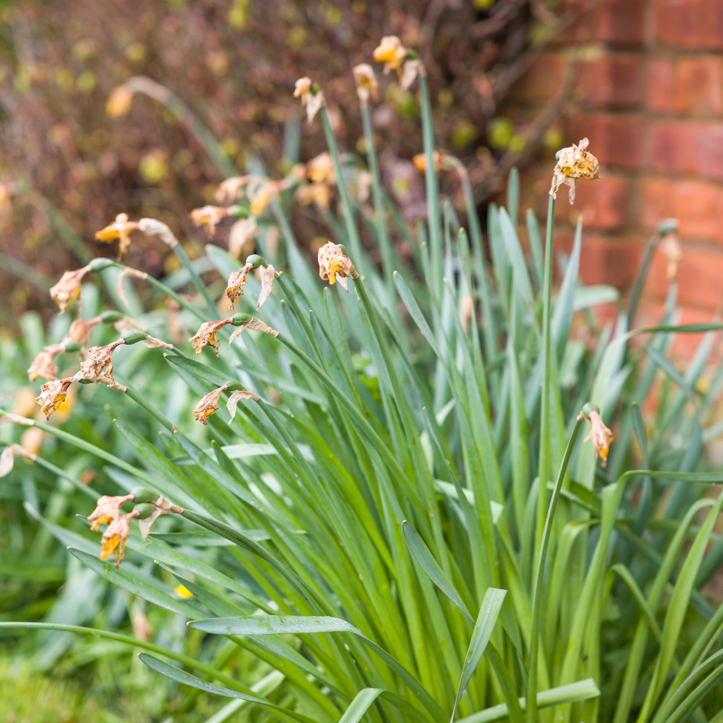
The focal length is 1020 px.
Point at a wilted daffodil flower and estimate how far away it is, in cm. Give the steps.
Location: (574, 167)
Edge pixels: (552, 196), (589, 141)
Apparent size = sqrt((589 - 552)**2 + (196 - 141)**2) = 66 px
Physical size ~ 4.0 cm
Distance = focal length * physical size / apparent size = 1020 * 4.0 / 66 = 61.8 cm
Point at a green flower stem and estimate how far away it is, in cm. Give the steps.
Location: (544, 384)
Edge pixels: (534, 705), (552, 199)
Apparent size = sqrt((552 - 534)**2 + (705 - 199)**2) = 506 px
Physical size ~ 35.3 cm
Distance = focal length * physical size / apparent size = 1020 * 35.3 / 506 = 71.2 cm
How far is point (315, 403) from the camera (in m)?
0.801
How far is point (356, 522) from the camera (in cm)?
73.5
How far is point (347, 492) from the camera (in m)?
0.739
